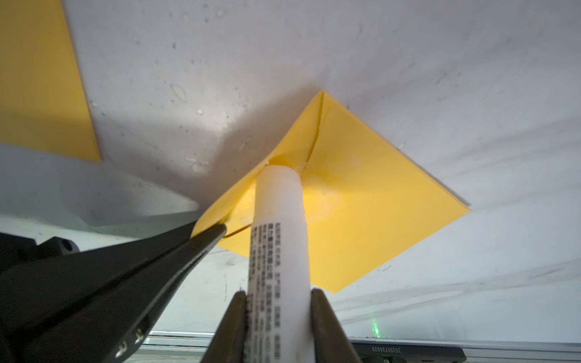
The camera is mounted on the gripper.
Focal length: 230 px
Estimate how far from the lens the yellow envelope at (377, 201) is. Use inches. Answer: Approx. 5.0 inches
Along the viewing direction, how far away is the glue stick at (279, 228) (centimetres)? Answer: Approx. 9.1 centimetres
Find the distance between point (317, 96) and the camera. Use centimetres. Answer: Approx. 9.0 centimetres
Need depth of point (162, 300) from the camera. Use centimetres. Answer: Approx. 11.8 centimetres
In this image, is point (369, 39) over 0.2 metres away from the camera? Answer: No
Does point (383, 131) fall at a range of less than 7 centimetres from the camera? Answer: No
